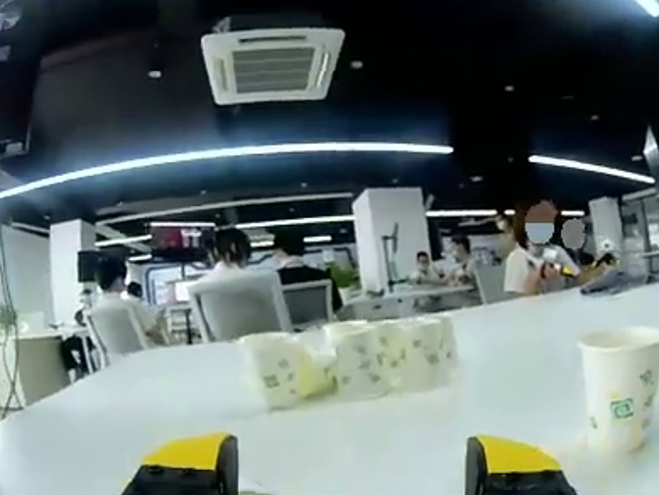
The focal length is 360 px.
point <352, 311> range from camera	3.00 m
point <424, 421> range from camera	0.31 m
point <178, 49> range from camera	2.36 m
